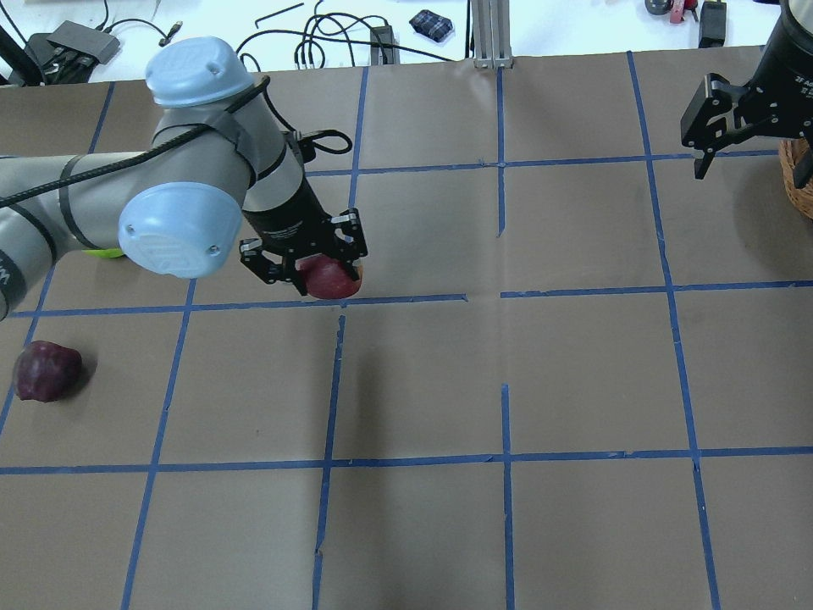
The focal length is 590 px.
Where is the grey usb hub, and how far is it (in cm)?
(69, 54), 123.0 cm
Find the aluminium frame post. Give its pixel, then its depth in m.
(492, 34), 0.999 m
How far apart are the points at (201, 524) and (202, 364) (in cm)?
22.5
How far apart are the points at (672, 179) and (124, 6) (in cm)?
125.4
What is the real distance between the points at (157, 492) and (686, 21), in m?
1.25
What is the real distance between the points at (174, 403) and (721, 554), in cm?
75.9
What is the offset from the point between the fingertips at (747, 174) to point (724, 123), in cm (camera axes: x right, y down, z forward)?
-4.2, -3.3, -5.2
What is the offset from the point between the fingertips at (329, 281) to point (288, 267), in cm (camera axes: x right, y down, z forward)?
-2.9, -1.4, -7.0
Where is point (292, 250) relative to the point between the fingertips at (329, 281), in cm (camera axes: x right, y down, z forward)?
-1.6, -3.1, -9.4
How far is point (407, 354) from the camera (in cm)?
85.5
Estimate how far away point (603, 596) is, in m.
0.71
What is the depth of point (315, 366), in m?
0.86
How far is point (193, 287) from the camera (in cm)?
91.8
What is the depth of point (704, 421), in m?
0.79
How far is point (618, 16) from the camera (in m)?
1.22
